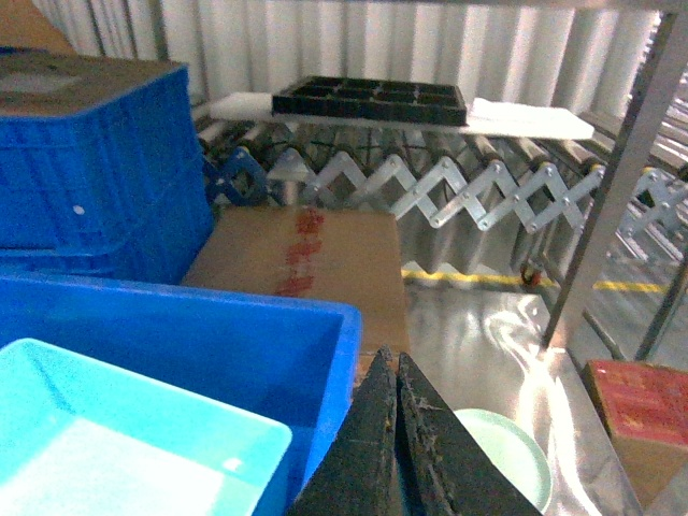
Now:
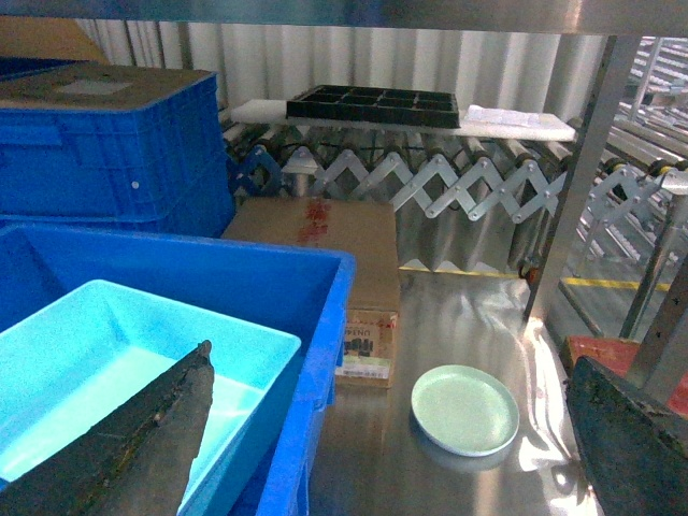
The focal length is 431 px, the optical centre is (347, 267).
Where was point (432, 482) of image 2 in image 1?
out of view
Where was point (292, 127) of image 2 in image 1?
[279, 124]
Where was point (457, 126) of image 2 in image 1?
[463, 123]
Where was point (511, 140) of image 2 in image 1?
[523, 138]
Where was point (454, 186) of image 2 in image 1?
[462, 193]
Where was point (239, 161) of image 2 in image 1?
[218, 165]
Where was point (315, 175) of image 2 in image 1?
[305, 181]
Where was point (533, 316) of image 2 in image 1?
[555, 342]
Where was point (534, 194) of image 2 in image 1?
[551, 200]
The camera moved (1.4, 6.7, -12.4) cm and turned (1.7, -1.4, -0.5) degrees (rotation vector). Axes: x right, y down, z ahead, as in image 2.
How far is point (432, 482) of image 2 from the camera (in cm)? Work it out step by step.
Match in image 1: out of view, so can't triangulate
Estimated depth ~ 65.7 cm
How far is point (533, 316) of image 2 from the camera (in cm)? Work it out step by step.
Match in image 1: (555, 342)
Lens distortion: small
Corrected for the turn = (555, 342) rotated by (-1.7, 1.4, 0.5) degrees = (569, 358)
Shift in y = 358 - 316 = 42 px
Pixels from centre = 358 - 267 = 91 px
Depth = (focal length * move down - pixels from centre * move ahead) / shift = (431 * 6.7 - 91 * (-12.4)) / 42 = (2887.7 - (-1128.4)) / 42 = 4016.1 / 42 = 95.6 cm
